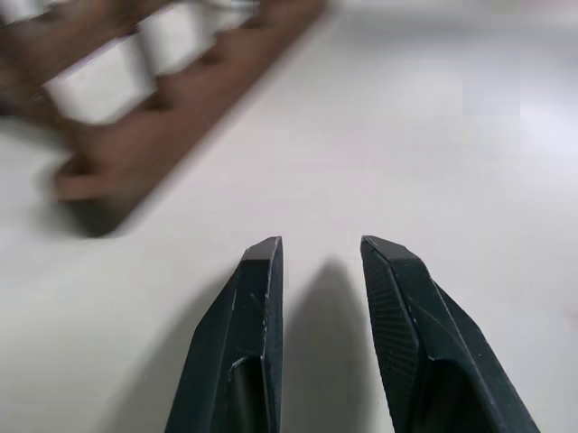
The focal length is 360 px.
Tell me whether pixel (212, 336) is closer to the camera than pixel (569, 325).
Answer: yes
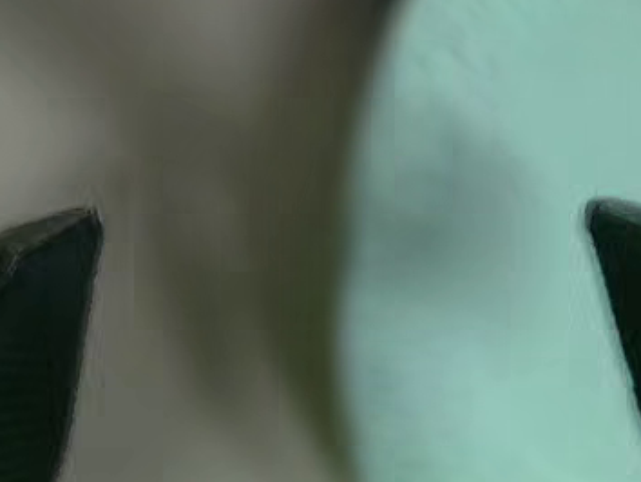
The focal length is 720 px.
Tell me whether pixel (558, 89) is closer to the camera than pixel (86, 287).
Answer: no
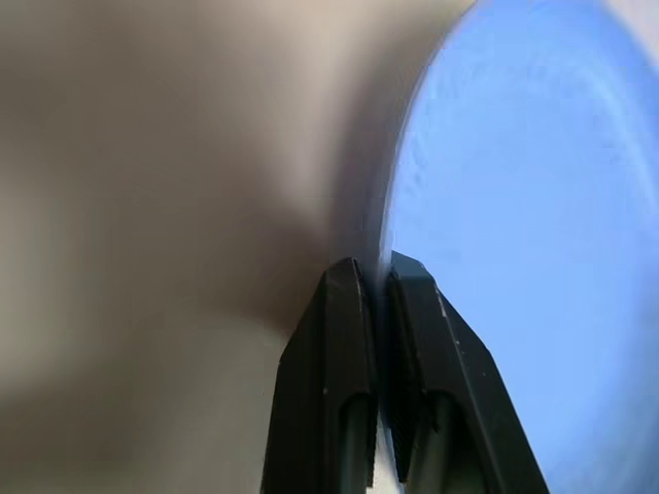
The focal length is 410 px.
Tell me whether pixel (49, 391) is closer to the camera than pixel (619, 385).
Answer: yes
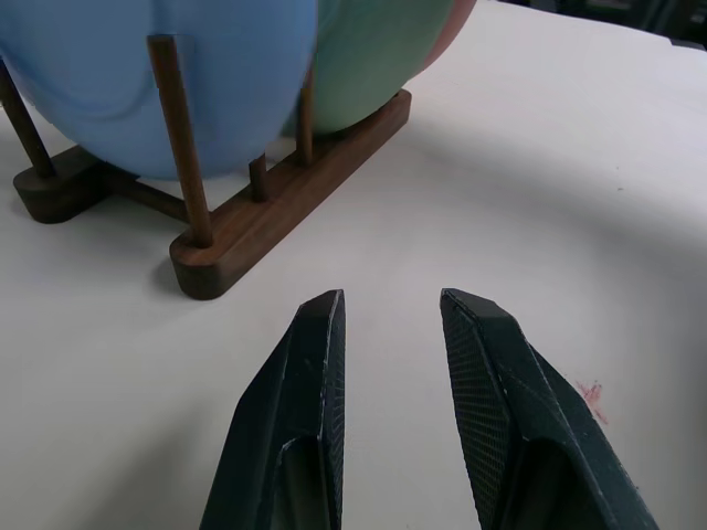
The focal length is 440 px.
Tell me whether pixel (8, 192) is closer to the camera than pixel (552, 195).
Answer: yes
